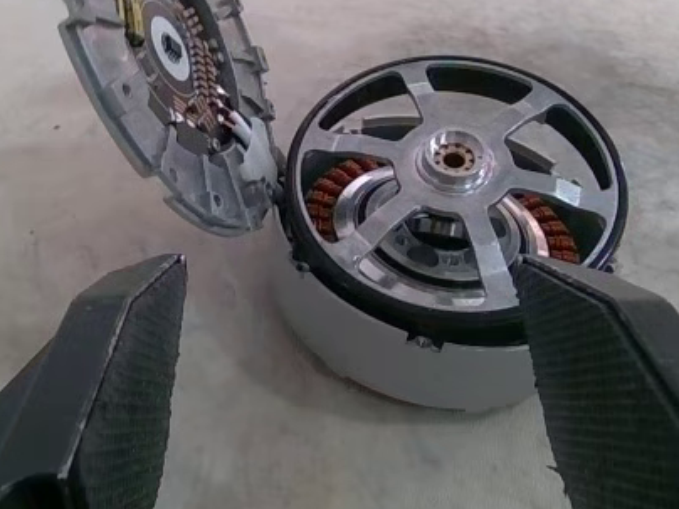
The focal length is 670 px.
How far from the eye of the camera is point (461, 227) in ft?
0.499

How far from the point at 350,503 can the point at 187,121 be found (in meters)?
0.088

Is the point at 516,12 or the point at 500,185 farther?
the point at 516,12

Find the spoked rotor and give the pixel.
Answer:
[451,175]

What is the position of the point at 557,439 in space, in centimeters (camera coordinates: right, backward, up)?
(3.1, -9.7, -2.6)

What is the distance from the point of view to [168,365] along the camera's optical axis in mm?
103

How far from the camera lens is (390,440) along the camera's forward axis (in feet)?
0.484

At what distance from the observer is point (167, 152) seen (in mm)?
130

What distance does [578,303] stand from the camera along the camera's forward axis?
0.284 ft

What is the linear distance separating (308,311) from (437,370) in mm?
32

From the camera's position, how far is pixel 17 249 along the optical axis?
17.6cm

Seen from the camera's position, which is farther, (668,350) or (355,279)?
(355,279)

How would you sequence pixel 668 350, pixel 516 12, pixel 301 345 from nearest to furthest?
pixel 668 350
pixel 301 345
pixel 516 12

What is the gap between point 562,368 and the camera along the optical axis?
9.2 centimetres

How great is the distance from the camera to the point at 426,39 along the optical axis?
316mm

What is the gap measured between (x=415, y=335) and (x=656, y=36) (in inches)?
11.09

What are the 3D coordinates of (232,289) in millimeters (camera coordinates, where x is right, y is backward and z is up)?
(-28, -171, -9)
